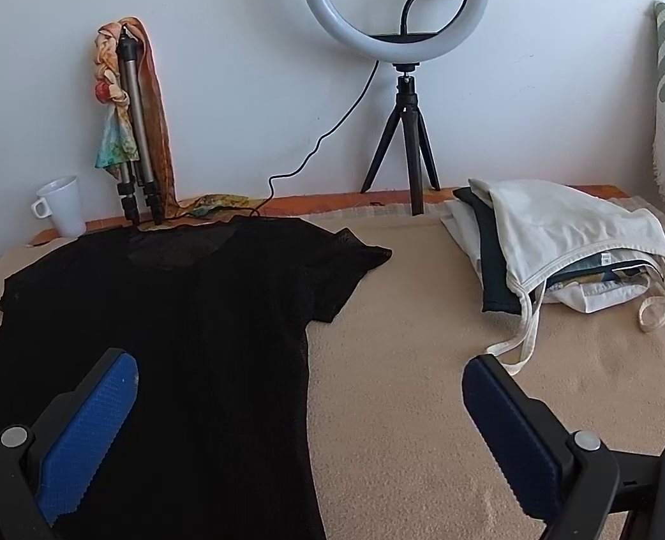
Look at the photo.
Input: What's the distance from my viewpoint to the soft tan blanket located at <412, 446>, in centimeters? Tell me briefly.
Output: Maybe 25.2 cm.
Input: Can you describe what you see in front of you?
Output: A dark short-sleeved shirt is spread out on the left, with a stack of folded clothes to the right. Behind them, near the wall, are a mug, a folded tripod draped with a colourful scarf, and a ring light on a small stand. Two gripper fingers with blue pads reach in from the bottom corners.
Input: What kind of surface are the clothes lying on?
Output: A tan, blanket-like cloth
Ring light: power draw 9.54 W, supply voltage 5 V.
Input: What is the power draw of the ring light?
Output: 9.54 W
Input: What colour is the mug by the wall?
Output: White
